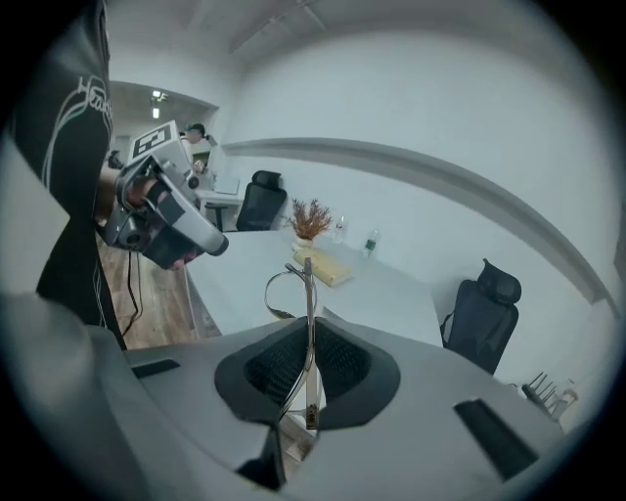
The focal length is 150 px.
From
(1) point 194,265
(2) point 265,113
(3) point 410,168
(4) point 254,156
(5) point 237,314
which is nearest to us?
(5) point 237,314

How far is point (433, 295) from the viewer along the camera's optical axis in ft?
2.62

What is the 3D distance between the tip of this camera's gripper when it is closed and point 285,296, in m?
0.31

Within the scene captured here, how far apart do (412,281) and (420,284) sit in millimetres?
60

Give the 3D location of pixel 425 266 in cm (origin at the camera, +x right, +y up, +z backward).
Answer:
(74.5, -12.7, -82.2)

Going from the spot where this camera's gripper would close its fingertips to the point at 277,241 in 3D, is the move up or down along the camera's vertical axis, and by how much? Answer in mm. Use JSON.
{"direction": "up", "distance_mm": 86}

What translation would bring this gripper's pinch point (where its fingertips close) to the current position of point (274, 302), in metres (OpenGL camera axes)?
(-0.091, -0.093, -0.260)

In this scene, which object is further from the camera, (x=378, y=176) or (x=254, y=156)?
(x=254, y=156)

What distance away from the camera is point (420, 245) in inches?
32.76

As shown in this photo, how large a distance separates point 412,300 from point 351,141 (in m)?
1.02

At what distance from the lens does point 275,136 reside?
121.6cm

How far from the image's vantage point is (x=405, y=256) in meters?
0.89

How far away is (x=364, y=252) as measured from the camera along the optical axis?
3.280 feet

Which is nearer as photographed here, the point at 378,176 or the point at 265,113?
the point at 378,176

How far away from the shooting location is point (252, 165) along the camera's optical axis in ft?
5.51

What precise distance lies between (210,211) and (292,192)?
37.61 inches

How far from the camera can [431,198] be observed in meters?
0.75

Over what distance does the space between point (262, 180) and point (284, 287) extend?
1326mm

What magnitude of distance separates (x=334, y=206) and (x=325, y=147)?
52.7 cm

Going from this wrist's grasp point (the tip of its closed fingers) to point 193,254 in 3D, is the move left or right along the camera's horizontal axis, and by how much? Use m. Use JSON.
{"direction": "left", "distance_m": 0.130}

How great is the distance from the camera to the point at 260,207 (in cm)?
144.0

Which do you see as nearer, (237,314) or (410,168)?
(237,314)

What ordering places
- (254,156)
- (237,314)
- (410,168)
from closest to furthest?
(237,314) → (410,168) → (254,156)

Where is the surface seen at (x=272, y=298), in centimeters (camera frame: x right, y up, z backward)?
(-10.6, -13.9, -37.9)

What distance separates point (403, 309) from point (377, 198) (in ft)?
2.45

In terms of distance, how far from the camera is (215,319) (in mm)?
260

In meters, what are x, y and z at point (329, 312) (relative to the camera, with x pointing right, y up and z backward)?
(0.040, -0.154, -0.329)
